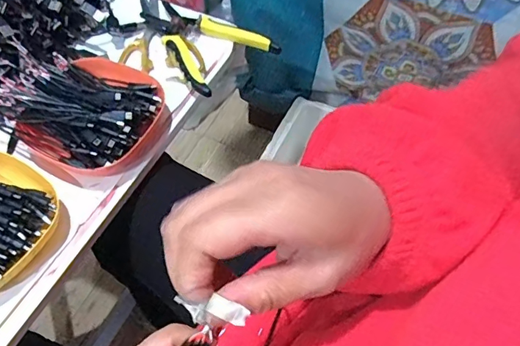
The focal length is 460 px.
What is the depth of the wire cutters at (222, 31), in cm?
53.8
